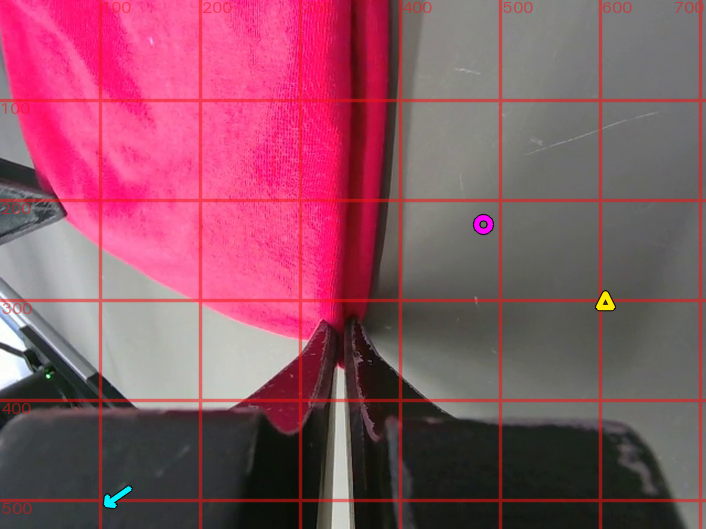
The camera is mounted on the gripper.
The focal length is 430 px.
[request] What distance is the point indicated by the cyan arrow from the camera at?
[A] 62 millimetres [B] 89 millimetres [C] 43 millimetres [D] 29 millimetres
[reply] D
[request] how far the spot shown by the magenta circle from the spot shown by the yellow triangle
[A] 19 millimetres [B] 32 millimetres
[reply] B
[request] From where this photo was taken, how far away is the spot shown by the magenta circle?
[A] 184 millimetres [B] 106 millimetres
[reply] B
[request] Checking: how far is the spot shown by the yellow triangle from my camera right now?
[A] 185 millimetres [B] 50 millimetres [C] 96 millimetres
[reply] C
